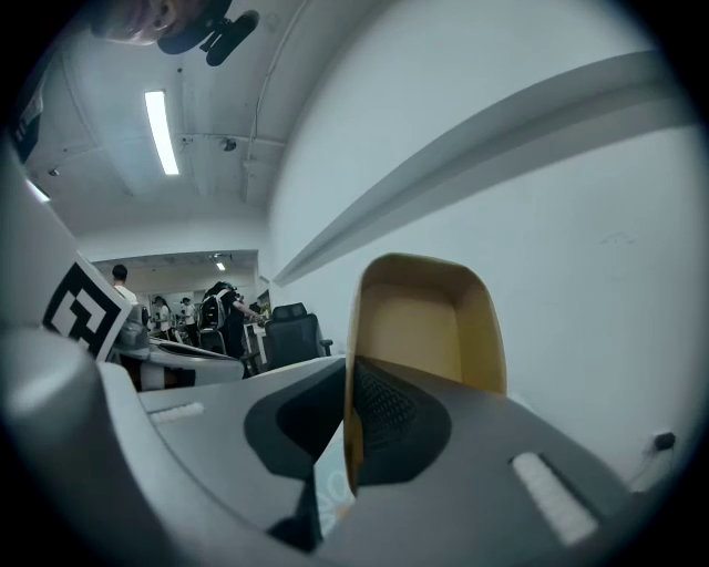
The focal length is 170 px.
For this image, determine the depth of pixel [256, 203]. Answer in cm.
Roughly 300.7 centimeters from the viewpoint.
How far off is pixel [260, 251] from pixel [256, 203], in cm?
104.6 centimeters
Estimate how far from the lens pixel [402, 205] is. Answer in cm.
71.4 centimeters, roughly.
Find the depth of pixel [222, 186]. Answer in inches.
Somewhere near 92.3 inches.
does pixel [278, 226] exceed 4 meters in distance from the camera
No.
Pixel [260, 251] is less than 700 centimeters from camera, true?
Yes.
